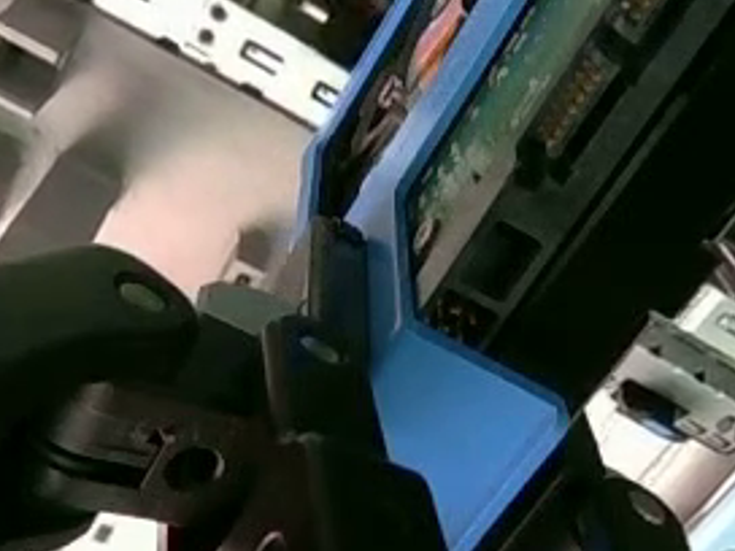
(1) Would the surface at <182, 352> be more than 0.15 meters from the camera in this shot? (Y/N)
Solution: N.
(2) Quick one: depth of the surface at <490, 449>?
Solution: 13.0 centimeters.
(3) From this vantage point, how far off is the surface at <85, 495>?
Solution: 10.5 centimeters.
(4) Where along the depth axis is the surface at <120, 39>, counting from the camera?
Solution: 46.1 centimeters.
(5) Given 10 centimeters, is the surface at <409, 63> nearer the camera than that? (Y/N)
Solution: N.
